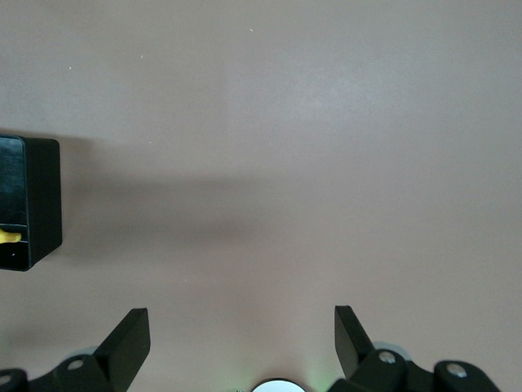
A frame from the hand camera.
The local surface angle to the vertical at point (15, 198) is 89 degrees.
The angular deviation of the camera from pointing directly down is 12 degrees.
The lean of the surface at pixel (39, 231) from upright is 6 degrees.
